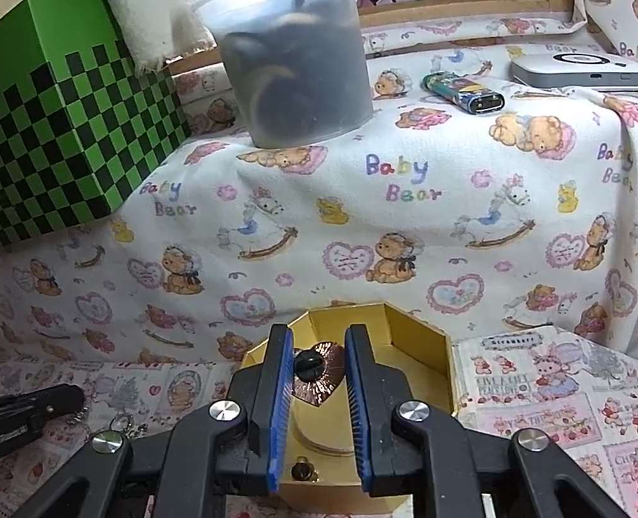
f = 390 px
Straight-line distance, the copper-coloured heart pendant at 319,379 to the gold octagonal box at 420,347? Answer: 12.7 centimeters.
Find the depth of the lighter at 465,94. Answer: 19.1 centimeters.
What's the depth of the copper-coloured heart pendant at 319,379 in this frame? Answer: 12.0 centimeters.
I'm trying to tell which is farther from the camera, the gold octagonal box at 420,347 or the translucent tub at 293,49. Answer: The gold octagonal box.
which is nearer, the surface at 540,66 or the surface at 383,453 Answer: The surface at 383,453.
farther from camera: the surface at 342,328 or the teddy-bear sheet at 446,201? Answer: The surface at 342,328.
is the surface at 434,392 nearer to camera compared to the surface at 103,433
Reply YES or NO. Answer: NO.
